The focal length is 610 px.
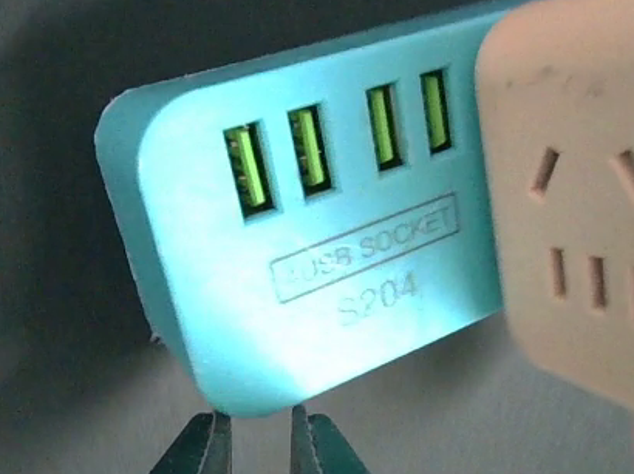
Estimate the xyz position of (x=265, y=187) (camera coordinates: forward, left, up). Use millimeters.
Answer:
(82, 7, 7)

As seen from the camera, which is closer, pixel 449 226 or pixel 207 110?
pixel 207 110

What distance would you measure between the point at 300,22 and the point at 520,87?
4.5 cm

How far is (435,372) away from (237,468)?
0.052m

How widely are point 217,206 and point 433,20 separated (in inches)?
1.97

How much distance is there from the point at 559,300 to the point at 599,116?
3.0 centimetres

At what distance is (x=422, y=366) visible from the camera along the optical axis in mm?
145

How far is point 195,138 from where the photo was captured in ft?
0.244

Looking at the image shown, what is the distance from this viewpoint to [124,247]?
0.105 meters

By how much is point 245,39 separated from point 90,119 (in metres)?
0.031

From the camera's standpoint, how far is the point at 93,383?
0.355ft

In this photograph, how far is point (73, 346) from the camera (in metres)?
0.105

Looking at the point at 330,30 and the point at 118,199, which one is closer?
the point at 118,199

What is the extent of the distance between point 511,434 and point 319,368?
94 mm

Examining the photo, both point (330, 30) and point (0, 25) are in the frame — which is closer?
point (0, 25)

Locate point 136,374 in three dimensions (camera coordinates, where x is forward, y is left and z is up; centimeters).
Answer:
(11.2, 3.4, -2.6)

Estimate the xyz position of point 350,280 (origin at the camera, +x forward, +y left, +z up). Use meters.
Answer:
(0.090, -0.005, -0.006)

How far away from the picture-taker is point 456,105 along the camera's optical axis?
93 millimetres

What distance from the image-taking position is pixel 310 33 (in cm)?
11.3

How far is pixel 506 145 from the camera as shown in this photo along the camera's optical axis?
0.294 feet

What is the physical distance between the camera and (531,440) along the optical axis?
169 mm
